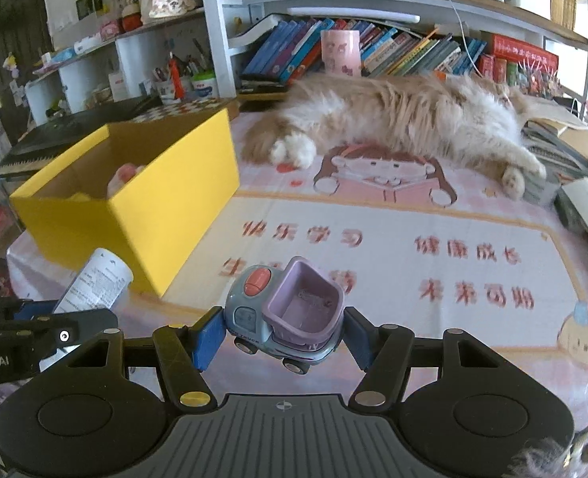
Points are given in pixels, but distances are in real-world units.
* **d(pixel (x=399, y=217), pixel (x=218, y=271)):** 8.4 in
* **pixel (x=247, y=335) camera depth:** 4.5 in
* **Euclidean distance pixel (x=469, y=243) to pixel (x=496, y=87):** 14.6 in
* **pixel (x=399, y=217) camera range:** 13.3 in
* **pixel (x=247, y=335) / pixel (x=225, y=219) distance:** 10.2 in
